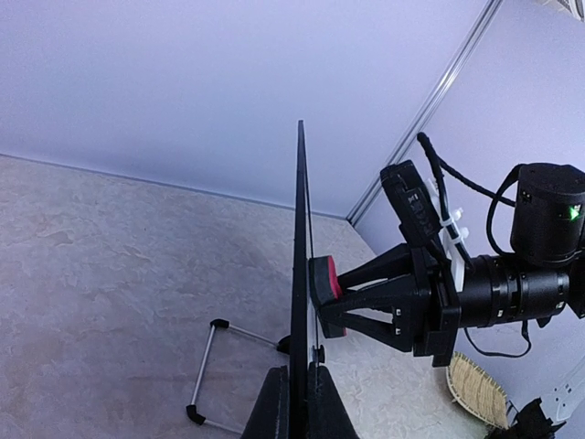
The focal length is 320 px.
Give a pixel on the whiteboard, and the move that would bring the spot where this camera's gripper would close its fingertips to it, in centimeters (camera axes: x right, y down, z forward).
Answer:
(299, 273), offset (0.1, -2.8, 4.0)

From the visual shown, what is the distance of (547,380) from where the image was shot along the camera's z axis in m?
0.54

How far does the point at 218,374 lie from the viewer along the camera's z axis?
1.162ft

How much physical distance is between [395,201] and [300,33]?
1.762 ft

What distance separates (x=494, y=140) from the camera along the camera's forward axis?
2.387ft

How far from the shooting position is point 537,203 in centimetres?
17.3

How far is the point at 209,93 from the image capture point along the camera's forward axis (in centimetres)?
58.1

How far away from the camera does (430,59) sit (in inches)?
30.56

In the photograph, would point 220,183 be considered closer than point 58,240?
No

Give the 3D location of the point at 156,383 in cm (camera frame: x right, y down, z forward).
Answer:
(-14.9, 17.8, 30.0)

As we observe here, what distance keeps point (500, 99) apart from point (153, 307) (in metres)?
0.93

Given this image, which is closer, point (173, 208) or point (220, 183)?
point (173, 208)

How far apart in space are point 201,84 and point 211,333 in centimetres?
44.3

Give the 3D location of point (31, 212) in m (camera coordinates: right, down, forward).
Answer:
(-0.389, -0.011, 0.370)

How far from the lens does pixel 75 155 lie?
51.7 centimetres

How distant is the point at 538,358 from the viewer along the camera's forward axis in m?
0.56

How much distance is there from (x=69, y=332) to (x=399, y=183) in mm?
358
